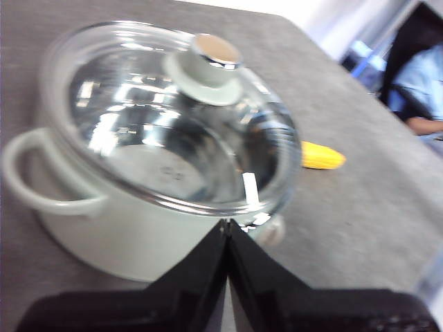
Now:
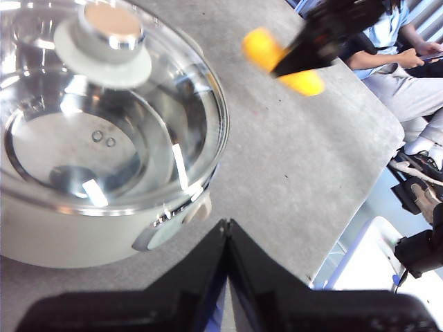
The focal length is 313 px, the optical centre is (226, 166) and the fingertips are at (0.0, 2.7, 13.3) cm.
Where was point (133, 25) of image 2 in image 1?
[231, 55]
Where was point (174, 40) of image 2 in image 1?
[253, 81]
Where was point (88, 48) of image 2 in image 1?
[192, 69]
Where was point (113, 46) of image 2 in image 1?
[214, 68]
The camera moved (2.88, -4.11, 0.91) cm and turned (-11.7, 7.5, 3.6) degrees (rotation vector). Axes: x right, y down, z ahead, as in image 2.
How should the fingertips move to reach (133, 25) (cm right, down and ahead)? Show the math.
Match in image 1: (231, 55)
Lens distortion: small
Without the rotation = (231, 55) rotated by (11.7, -7.5, -3.6) degrees = (178, -24)
Disparity in y = -24 - 25 = -49 px
Pixels from centre = -24 - 166 = -190 px
Depth = (focal length × move down - pixels from centre × move ahead) / disparity = (313 × (-4.11) - (-190) × 0.91) / (-49) = (-1286.43 - (-172.9)) / (-49) = -1113.53 / (-49) = 22.7 cm
Right of the camera = (x - centre x) × depth / focal length = (133 - 226) × 22.7 / 313 = -6.7 cm
Down from the camera = (y - centre y) × depth / focal length = (25 - 166) × 22.7 / 313 = -10.2 cm
Offset = (right, down, depth) - fingertips = (-6.7, -10.2, 22.7) - (0.0, 2.7, 13.3) = (-6.7, -12.9, 9.4) cm
Between the fingers? no
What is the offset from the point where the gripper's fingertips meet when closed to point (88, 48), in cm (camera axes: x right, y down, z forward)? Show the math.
Match in image 1: (192, 69)
Lens distortion: small
Without the rotation = (192, 69) rotated by (11.7, -7.5, -3.6) degrees = (135, -7)
Disparity in y = -7 - 48 = -55 px
Pixels from centre = -7 - 166 = -173 px
Depth = (focal length × move down - pixels from centre × move ahead) / disparity = (313 × (-4.11) - (-173) × 0.91) / (-55) = (-1286.43 - (-157.43)) / (-55) = -1129 / (-55) = 20.5 cm
Right of the camera = (x - centre x) × depth / focal length = (88 - 226) × 20.5 / 313 = -9.0 cm
Down from the camera = (y - centre y) × depth / focal length = (48 - 166) × 20.5 / 313 = -7.7 cm
Offset = (right, down, depth) - fingertips = (-9.0, -7.7, 20.5) - (0.0, 2.7, 13.3) = (-9.0, -10.4, 7.2) cm
Between the fingers? no
